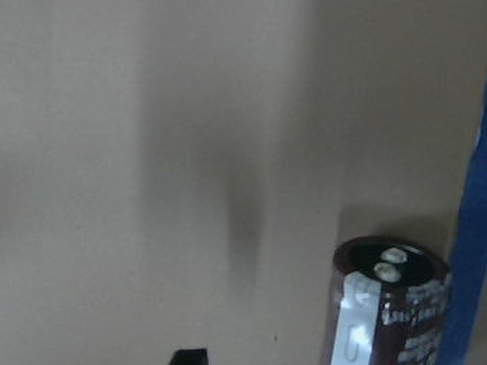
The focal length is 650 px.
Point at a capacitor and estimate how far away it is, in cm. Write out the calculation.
Pixel: (388, 281)
Edges: (325, 343), (436, 357)
Apparent size = √((436 − 325)² + (357 − 343)²) = 112 px
Actual size ≈ 2.9 cm
Depth = focal length × actual size / apparent size = 650 × 2.9 / 112 = 16.8 cm
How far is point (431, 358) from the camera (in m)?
0.165
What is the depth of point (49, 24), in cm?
16.6
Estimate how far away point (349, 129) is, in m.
0.170
